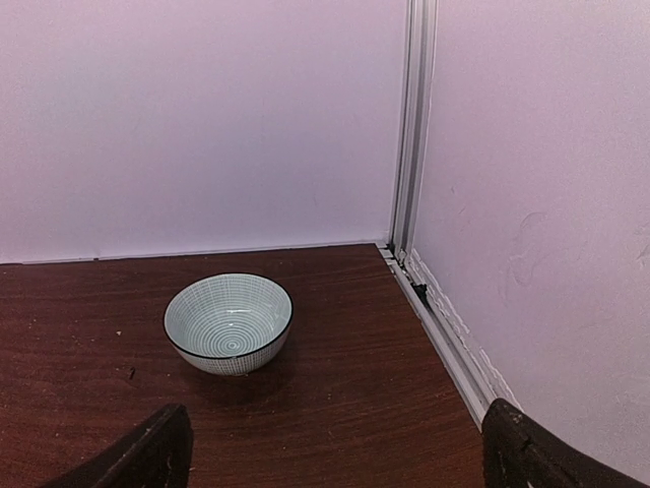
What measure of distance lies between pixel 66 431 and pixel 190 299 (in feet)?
0.567

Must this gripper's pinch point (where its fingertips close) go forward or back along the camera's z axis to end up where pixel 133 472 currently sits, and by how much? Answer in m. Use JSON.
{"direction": "back", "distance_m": 0.034}

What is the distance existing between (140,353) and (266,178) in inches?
10.43

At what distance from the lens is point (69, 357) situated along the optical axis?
0.901 ft

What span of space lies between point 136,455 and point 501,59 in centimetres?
36.2

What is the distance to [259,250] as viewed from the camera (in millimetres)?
486

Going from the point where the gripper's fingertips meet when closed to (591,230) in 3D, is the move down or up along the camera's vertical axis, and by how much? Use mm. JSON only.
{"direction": "up", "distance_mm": 63}

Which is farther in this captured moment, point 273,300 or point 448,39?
point 448,39

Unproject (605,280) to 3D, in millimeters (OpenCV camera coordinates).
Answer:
(193, 27, 187)

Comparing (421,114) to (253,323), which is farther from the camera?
(421,114)

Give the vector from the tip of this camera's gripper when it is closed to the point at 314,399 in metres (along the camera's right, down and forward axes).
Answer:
(-0.015, 0.078, 0.180)

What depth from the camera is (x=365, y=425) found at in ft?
0.818

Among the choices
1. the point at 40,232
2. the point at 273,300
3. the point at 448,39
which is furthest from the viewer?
the point at 40,232

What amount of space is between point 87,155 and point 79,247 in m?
0.151

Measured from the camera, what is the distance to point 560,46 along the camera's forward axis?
0.636ft

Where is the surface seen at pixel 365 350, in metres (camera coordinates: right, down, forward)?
(0.034, 0.105, 0.324)

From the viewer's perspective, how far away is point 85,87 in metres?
0.342

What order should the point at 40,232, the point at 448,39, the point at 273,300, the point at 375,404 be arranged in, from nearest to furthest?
the point at 375,404 < the point at 273,300 < the point at 448,39 < the point at 40,232

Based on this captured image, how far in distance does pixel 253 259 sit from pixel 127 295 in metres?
0.177

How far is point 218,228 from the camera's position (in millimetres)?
462

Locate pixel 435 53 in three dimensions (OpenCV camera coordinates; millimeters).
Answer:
(128, -230, 365)

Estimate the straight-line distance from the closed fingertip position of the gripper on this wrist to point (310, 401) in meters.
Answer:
0.195

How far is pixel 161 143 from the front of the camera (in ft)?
1.306

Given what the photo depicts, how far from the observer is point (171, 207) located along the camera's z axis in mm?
438

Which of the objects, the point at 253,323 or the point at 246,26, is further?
the point at 246,26

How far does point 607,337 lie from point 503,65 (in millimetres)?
246

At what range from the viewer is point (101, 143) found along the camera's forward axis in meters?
0.380
